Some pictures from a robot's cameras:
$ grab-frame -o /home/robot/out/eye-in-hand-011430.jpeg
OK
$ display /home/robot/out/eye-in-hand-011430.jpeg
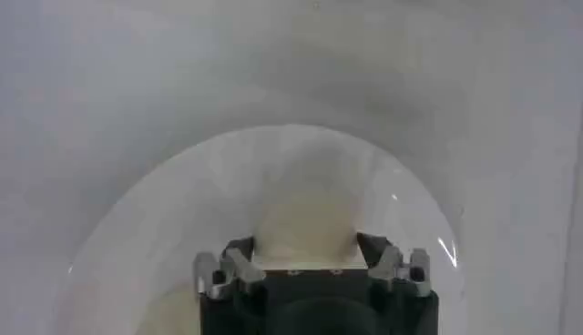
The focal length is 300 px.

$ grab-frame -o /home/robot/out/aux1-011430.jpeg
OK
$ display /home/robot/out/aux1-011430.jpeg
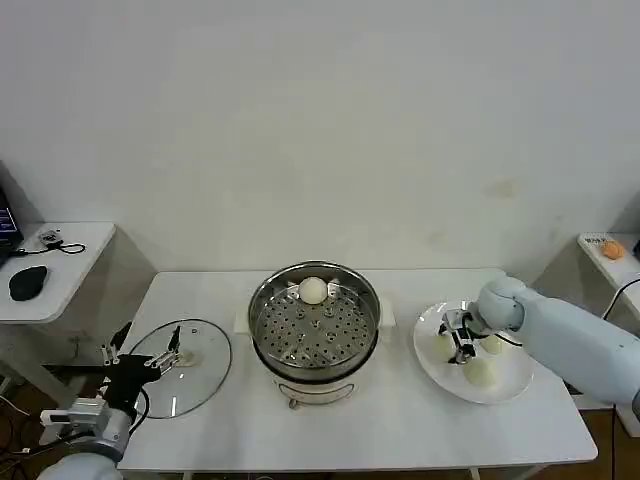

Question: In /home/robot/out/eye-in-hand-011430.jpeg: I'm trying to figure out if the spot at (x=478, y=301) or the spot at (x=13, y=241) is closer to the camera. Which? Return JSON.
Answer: {"value": "spot at (x=13, y=241)"}

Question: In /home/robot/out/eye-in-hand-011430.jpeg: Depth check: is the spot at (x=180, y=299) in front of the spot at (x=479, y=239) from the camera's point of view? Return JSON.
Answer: {"value": true}

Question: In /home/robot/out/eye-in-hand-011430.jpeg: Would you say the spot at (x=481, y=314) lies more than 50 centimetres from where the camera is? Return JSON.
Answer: {"value": false}

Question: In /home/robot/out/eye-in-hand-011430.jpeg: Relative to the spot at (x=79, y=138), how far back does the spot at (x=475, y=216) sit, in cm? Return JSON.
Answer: {"value_cm": 6.5}

